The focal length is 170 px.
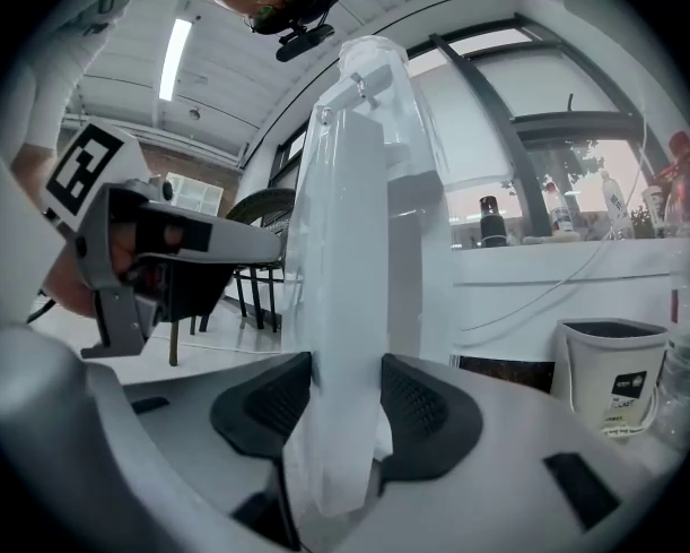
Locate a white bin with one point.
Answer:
(612,381)

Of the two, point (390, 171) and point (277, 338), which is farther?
point (277, 338)

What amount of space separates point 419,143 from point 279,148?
3127 mm

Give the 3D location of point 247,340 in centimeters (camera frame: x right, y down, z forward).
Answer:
(-46.8, 31.2, 73.3)

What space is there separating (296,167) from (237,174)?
1871mm

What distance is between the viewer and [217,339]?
663 mm

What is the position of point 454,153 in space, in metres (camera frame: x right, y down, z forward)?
(0.583, -0.655, 0.690)

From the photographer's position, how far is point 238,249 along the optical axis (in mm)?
97

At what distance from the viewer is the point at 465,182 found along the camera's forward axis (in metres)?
0.67

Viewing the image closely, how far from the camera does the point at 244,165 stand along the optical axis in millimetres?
2756

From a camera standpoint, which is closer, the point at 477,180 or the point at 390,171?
the point at 390,171

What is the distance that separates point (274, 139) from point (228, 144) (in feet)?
3.69

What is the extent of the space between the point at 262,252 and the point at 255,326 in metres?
1.08

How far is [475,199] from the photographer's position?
644 millimetres

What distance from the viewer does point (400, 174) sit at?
0.620 ft

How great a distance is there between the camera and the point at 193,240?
2.98 inches

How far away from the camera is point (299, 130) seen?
2.00 meters

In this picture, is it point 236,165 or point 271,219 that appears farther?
point 236,165
